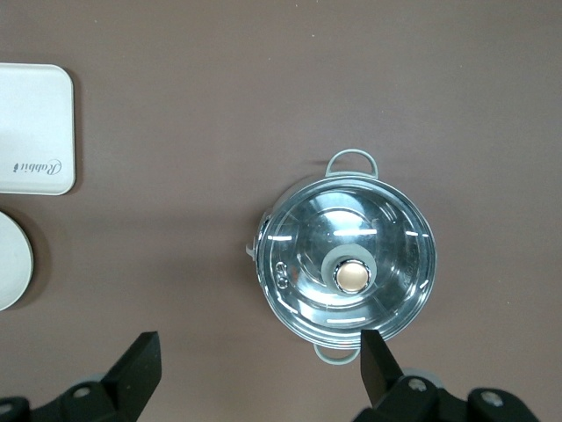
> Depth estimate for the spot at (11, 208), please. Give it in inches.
24.0 in
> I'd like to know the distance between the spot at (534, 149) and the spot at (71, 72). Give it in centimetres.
79.7 cm
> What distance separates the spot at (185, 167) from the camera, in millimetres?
590 mm
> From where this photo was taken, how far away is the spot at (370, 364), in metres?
0.131 m
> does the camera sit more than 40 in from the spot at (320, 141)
no
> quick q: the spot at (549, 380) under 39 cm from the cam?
no
